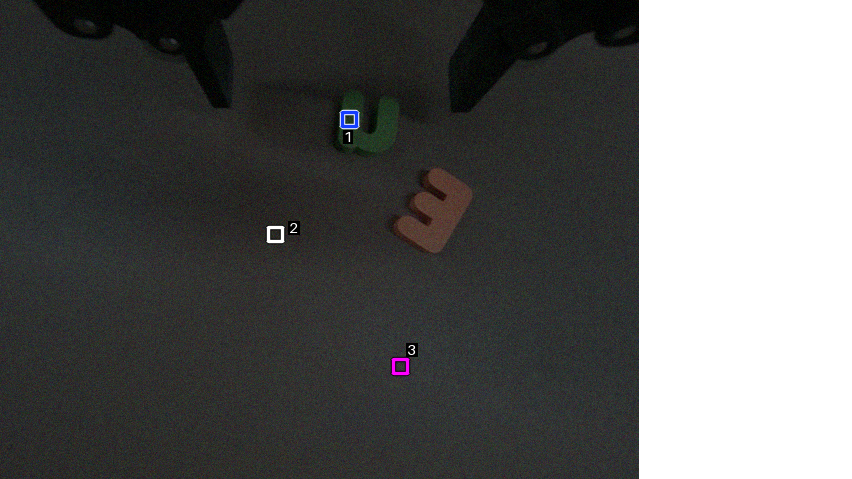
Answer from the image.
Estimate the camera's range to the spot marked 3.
0.154 m
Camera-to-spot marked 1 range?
0.156 m
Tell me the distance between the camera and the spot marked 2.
0.157 m
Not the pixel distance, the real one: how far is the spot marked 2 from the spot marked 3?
0.073 m
